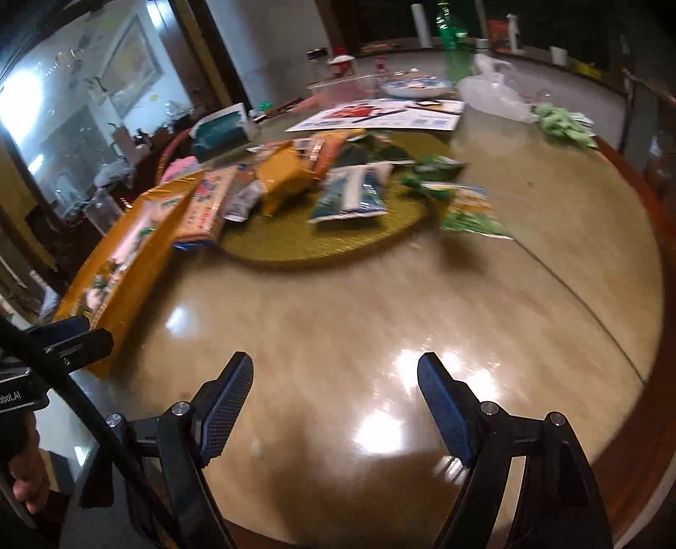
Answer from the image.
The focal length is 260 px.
* **the mat near <296, 245>/the plastic bag near <494, 91> closer to camera:** The mat
* **viewer distance to the spot at <181, 418>:** 6.4 cm
* **deeper object, the spot at <156, 367> vs the spot at <195, 185>:** The spot at <195, 185>
